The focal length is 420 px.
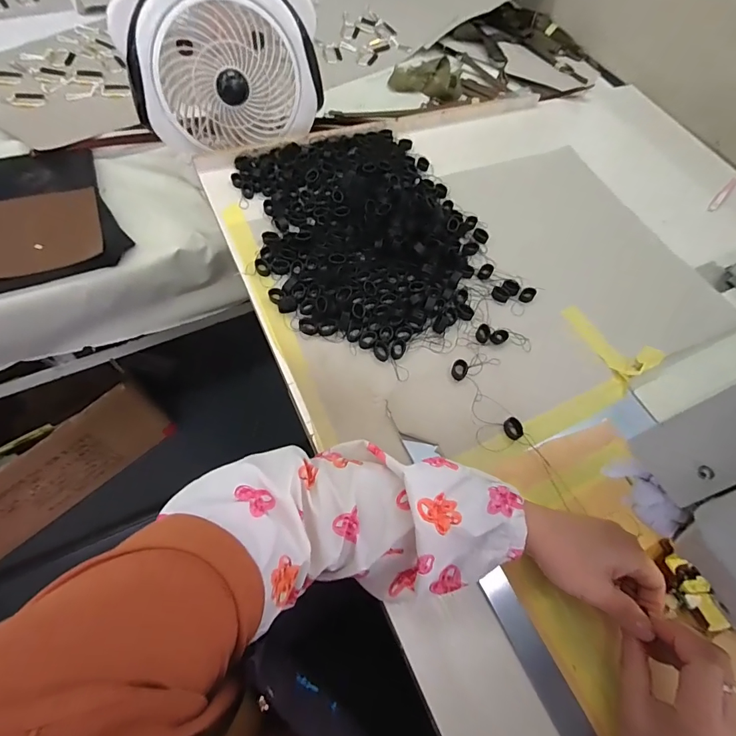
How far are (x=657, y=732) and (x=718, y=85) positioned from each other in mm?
1037

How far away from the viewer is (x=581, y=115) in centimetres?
72.9

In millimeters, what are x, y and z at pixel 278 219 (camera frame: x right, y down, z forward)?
(-109, -181, 508)

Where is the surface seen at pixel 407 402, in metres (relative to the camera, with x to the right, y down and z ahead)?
(0.039, 0.034, 0.413)

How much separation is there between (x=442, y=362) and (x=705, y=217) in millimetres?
519

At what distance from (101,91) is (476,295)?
78.9 centimetres

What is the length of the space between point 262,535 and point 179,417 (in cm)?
125.3

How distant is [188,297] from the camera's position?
67.4cm

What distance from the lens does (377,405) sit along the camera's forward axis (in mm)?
409

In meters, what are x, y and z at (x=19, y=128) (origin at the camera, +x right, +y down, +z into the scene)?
(-0.596, -0.409, 0.712)

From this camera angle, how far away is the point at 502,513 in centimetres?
29.9

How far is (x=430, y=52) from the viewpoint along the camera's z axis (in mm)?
896

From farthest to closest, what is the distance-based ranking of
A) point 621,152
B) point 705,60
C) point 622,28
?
point 622,28
point 705,60
point 621,152

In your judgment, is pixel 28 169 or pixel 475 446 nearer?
pixel 475 446

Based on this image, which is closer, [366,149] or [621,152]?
[366,149]

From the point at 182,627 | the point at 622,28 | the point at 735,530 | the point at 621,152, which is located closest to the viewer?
the point at 182,627

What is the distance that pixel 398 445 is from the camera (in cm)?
38.8

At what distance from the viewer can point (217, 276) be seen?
25.87 inches

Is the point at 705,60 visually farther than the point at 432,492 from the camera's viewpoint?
Yes

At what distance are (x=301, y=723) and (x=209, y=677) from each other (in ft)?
0.698

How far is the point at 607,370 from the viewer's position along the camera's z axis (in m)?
0.449

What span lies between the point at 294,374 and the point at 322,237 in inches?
7.11

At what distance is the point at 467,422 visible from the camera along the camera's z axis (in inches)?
16.14
